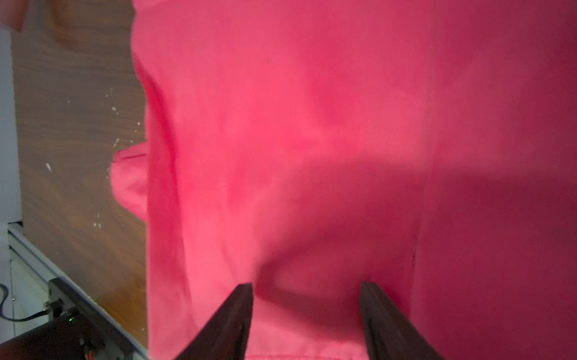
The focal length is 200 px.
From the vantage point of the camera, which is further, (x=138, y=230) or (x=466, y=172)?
(x=138, y=230)

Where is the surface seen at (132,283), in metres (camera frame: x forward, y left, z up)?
(0.218, 0.174, -0.103)

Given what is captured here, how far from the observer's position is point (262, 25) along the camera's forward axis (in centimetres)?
9.0

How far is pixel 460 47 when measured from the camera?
7.5cm

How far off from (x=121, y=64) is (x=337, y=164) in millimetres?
241

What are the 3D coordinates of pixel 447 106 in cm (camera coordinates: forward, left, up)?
(7.7, -5.9, 2.7)

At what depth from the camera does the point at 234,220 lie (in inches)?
4.18

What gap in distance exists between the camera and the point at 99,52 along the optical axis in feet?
0.70

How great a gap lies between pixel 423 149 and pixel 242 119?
80 mm

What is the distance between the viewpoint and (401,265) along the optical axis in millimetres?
87

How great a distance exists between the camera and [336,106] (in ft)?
0.28

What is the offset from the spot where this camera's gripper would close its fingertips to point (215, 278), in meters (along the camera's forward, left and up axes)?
(0.025, 0.051, -0.003)

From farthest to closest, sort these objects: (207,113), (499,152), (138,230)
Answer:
(138,230) > (207,113) > (499,152)

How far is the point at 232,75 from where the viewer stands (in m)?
0.10

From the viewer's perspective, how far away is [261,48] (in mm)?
92

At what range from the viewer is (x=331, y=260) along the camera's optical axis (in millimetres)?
94

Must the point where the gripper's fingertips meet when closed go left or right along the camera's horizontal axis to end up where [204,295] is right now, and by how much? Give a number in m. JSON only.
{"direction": "left", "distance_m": 0.060}

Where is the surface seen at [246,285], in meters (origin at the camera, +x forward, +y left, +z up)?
(0.088, 0.020, -0.043)

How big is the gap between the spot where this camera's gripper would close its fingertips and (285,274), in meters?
0.01

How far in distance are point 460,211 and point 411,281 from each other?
0.03 meters

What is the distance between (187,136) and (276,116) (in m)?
0.06

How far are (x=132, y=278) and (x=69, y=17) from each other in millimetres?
292

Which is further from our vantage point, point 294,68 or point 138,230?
point 138,230

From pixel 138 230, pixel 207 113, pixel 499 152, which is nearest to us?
pixel 499 152

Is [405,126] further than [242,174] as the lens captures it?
No

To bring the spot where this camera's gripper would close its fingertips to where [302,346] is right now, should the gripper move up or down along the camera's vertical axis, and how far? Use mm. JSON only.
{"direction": "down", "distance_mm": 25}
